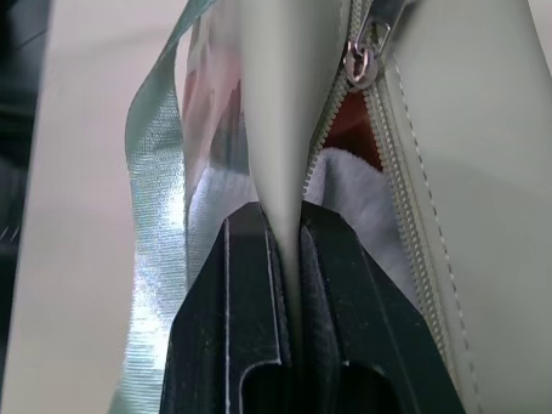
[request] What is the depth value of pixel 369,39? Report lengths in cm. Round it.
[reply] approximately 9 centimeters
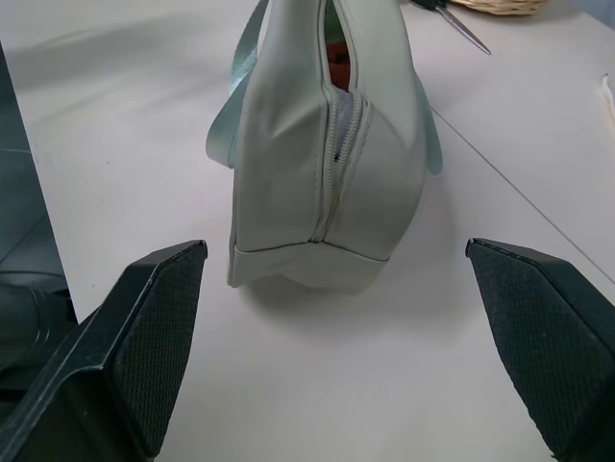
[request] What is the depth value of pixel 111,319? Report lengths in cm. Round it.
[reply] approximately 6 centimeters
